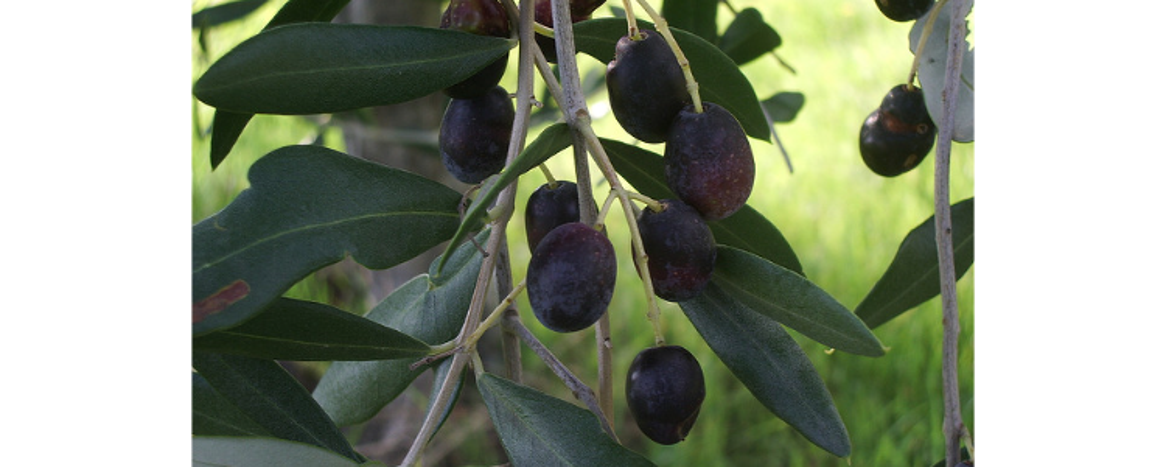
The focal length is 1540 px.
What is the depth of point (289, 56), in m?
0.30
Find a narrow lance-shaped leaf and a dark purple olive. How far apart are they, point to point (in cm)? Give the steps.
Narrow lance-shaped leaf: pixel (341, 66), depth ≈ 30.8 cm
Dark purple olive: pixel (571, 277), depth ≈ 28.9 cm
Difference in the image plane ≈ 6.2 cm
Depth difference = 30.8 − 28.9 = 1.9 cm
Total distance = √(difference in the image plane² + depth difference²) = √(6.2² + 1.9²) = 6.5 cm
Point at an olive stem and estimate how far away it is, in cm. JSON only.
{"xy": [631, 224], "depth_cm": 29.3}
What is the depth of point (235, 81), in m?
0.29
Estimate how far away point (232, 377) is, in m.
0.33
